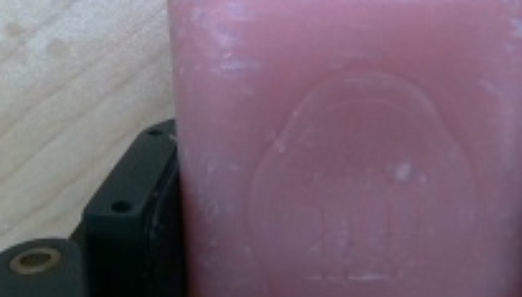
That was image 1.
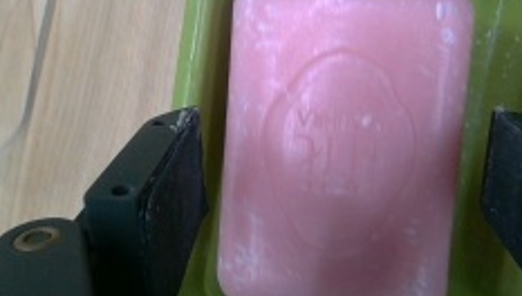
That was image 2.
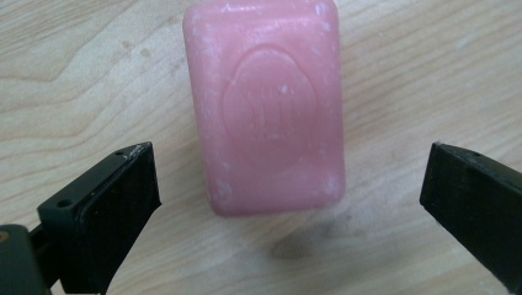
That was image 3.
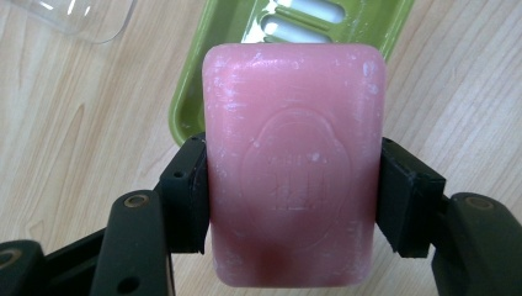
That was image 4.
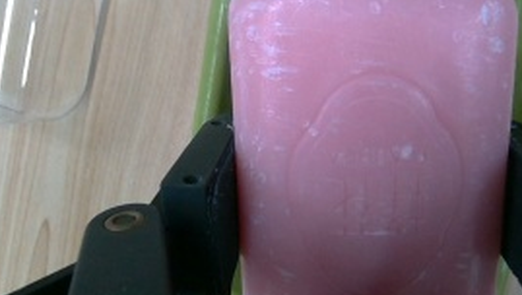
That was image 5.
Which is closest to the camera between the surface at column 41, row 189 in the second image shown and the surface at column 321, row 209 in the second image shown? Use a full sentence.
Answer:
Measured from the camera, the closer of the surface at column 41, row 189 in the second image shown and the surface at column 321, row 209 in the second image shown is the surface at column 321, row 209 in the second image shown.
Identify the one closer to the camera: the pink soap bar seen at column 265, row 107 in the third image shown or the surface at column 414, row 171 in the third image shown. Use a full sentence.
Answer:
Looking at the pink soap bar seen at column 265, row 107 in the third image shown and the surface at column 414, row 171 in the third image shown, what sits nearer the lens is the pink soap bar seen at column 265, row 107 in the third image shown.
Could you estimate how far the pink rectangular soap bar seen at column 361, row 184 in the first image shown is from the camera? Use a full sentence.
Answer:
From the lens, the pink rectangular soap bar seen at column 361, row 184 in the first image shown is about 67 mm away.
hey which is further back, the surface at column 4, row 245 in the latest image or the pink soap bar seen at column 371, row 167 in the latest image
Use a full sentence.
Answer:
Depth comparison of the surface at column 4, row 245 in the latest image and the pink soap bar seen at column 371, row 167 in the latest image: the farther is the surface at column 4, row 245 in the latest image.
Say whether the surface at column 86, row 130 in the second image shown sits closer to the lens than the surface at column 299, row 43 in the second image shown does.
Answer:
Nope
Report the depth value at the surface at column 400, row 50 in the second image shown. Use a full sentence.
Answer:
The surface at column 400, row 50 in the second image shown lies at roughly 82 mm from the camera.
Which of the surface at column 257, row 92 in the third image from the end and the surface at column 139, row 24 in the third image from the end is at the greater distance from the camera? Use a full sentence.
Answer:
Seen from the camera, of the surface at column 257, row 92 in the third image from the end and the surface at column 139, row 24 in the third image from the end the further one is the surface at column 139, row 24 in the third image from the end.
